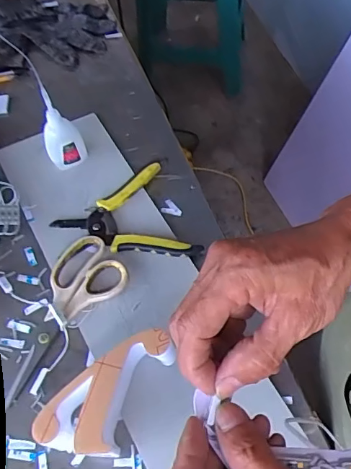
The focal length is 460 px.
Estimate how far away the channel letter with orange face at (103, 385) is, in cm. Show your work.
Edges: (153, 329), (78, 455)
Physical size ~ 13.7 cm
Size in pixels = sqrt((153 - 78)**2 + (455 - 329)**2) = 147 px
Distance from the camera = focal length * physical size / size in pixels = 460 * 13.7 / 147 = 42.9 cm
